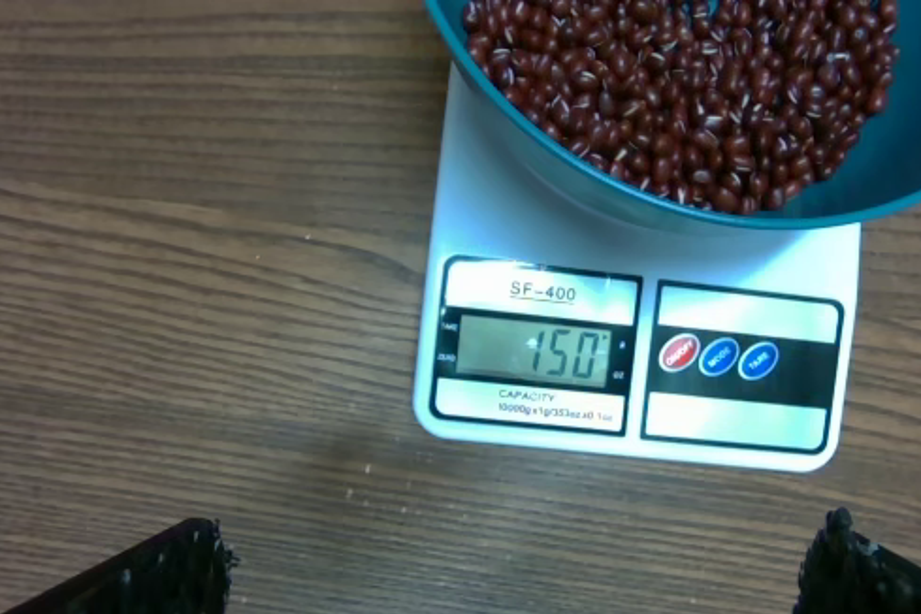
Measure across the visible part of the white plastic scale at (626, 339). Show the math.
Physical size ≈ 15.0 cm
Edges: (431, 252), (854, 301)
Size in pixels = √((854 - 431)² + (301 - 252)²) = 426 px
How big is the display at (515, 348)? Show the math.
Physical size ≈ 5.1 cm
Edges: (458, 343), (606, 358)
Size in pixels = √((606 - 458)² + (358 - 343)²) = 149 px
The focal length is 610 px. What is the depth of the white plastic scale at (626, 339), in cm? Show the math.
Depth = focal length × physical size / size in pixels = 610 × 15.0 / 426 = 21.5 cm
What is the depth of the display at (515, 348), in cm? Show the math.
Depth = focal length × physical size / size in pixels = 610 × 5.1 / 149 = 20.9 cm
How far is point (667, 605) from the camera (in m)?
0.225
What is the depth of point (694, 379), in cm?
21.4
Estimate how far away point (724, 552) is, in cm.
22.8
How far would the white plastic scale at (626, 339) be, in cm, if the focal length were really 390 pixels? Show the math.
Depth = focal length × physical size / size in pixels = 390 × 15.0 / 426 = 13.7 cm
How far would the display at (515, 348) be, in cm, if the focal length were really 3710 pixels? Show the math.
Depth = focal length × physical size / size in pixels = 3710 × 5.1 / 149 = 127.0 cm
